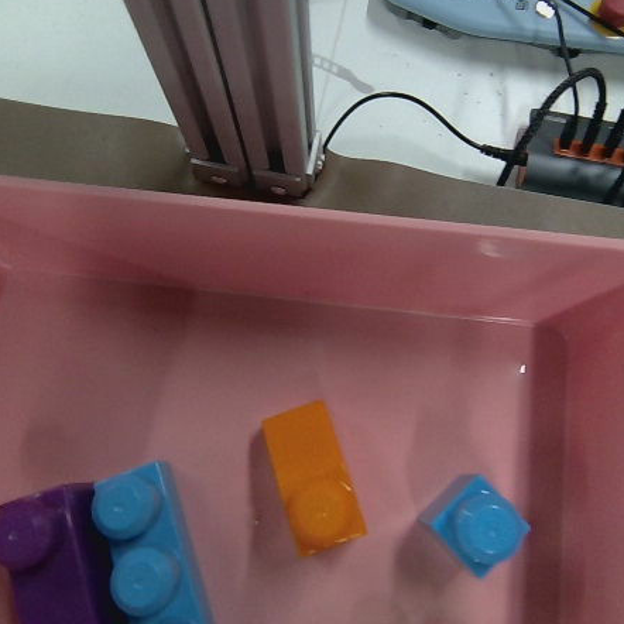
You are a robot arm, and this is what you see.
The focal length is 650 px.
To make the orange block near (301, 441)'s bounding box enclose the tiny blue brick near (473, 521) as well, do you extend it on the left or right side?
right
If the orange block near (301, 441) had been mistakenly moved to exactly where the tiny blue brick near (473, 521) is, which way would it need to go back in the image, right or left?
left
